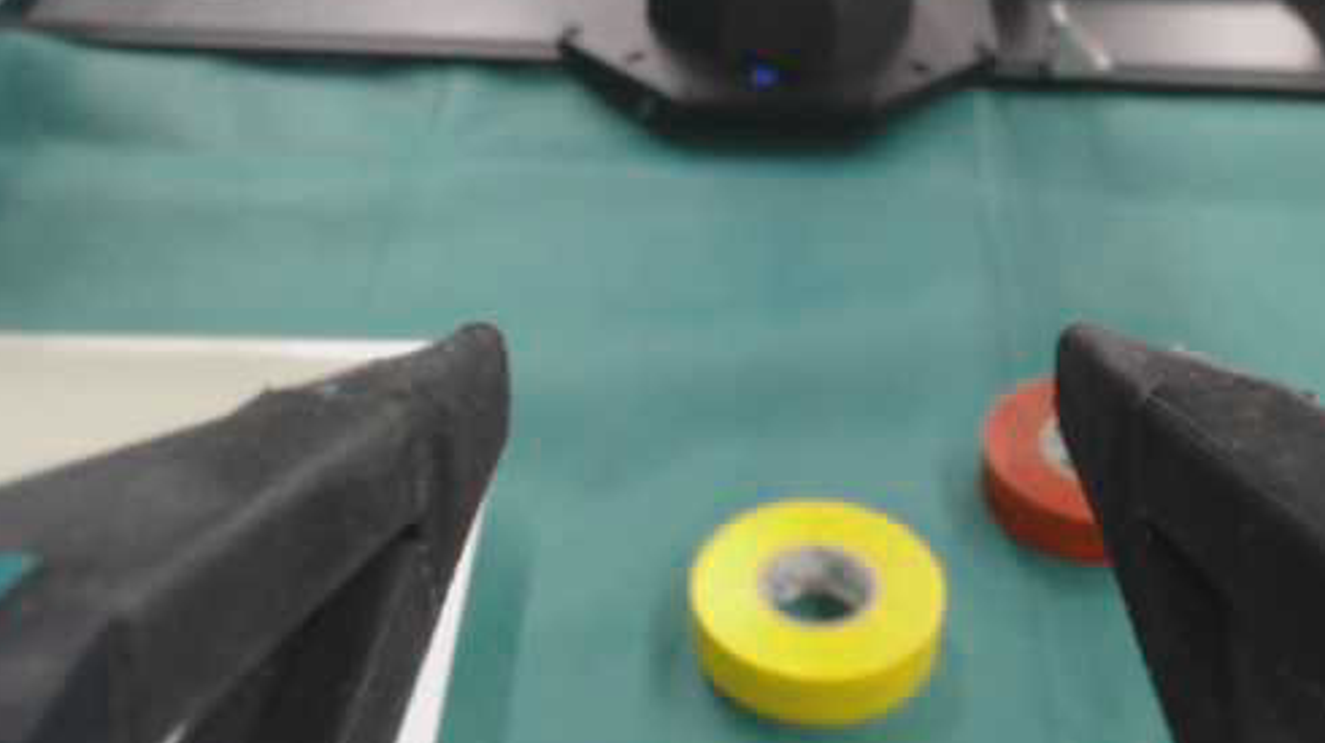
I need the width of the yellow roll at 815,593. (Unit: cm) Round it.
7

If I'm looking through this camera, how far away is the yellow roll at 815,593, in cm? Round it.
53

